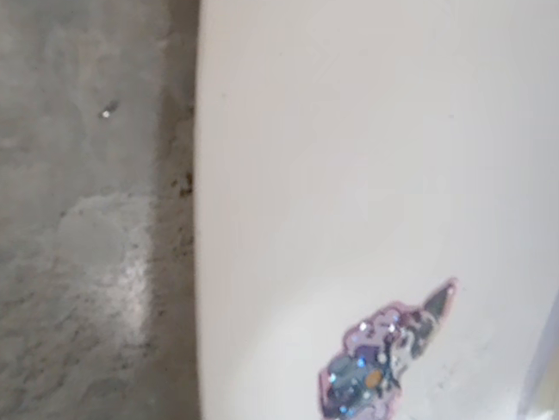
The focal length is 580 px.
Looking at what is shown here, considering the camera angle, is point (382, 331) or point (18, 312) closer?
point (18, 312)

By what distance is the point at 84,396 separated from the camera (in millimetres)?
85

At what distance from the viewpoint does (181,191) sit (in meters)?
0.082

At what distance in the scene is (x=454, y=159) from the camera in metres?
0.106

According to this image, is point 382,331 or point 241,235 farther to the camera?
point 382,331

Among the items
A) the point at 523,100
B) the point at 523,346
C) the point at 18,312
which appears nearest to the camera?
the point at 18,312

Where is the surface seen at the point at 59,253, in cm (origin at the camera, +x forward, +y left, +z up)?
(7.5, 3.0, -0.5)

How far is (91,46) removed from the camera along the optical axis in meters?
0.068

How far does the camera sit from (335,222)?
0.097 m

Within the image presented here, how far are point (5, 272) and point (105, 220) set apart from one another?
0.014 m

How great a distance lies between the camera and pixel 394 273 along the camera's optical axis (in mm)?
109

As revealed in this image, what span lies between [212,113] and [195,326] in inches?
1.26

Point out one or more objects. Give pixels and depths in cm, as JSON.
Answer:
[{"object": "white sheet", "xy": [388, 17], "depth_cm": 8.7}]

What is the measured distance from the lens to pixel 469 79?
10.0 cm

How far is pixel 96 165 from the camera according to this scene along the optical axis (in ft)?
0.241

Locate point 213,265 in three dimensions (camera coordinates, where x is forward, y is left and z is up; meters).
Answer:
(0.088, 0.011, -0.008)

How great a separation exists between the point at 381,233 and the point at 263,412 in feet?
0.116

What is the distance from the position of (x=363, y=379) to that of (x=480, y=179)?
0.041 m
